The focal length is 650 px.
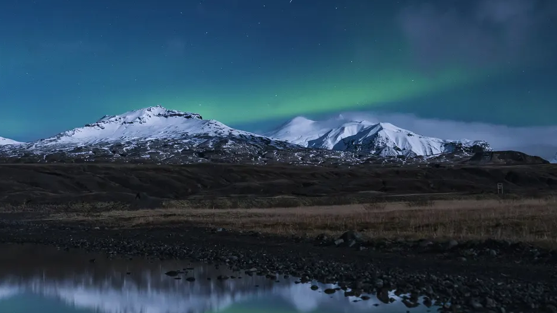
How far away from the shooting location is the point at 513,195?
80831 millimetres

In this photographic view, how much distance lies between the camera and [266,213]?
66.8 m

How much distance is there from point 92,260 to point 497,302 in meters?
23.2

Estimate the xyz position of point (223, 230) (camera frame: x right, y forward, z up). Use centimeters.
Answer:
(-432, 5097, -573)

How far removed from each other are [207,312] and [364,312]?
4.97 metres

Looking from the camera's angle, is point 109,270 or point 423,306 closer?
point 423,306

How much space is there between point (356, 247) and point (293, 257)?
3959 millimetres

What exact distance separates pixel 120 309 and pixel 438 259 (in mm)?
15283

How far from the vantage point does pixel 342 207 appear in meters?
72.5

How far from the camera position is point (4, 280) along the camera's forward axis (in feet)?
95.1

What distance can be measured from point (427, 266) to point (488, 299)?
824 cm

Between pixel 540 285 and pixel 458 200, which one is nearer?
pixel 540 285

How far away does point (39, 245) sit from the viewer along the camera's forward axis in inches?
1841

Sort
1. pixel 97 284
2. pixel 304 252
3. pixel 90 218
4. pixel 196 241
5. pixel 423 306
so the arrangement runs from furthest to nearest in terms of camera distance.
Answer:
pixel 90 218 → pixel 196 241 → pixel 304 252 → pixel 97 284 → pixel 423 306

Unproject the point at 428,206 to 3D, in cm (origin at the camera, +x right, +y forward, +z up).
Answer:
(1411, 6401, -473)

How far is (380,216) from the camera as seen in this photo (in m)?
51.3

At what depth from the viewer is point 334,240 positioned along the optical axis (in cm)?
3895

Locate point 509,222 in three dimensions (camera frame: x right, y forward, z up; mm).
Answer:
(12842, 38076, -3663)

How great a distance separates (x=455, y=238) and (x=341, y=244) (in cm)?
670

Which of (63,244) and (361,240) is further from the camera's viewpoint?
(63,244)

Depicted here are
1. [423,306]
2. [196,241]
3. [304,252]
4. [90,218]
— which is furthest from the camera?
[90,218]

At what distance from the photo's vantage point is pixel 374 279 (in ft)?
86.1

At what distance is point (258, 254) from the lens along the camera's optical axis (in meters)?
36.8
